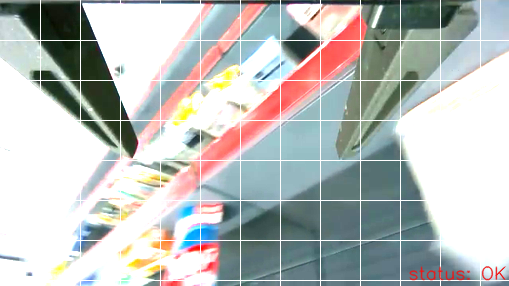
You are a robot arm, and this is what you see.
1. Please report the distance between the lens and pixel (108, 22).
Estimated at 115.9 cm.
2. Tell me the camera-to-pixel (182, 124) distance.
Somewhere near 82.4 cm.
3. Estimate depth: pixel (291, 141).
Roughly 35.4 cm.
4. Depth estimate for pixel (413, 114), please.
Approximately 32.5 cm.
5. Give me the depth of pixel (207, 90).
Pixel (207, 90) sits about 81.0 cm away.
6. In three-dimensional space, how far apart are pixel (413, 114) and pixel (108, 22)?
Around 129.2 cm, point to point.
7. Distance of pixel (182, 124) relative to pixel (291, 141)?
I'd say 54.8 cm.
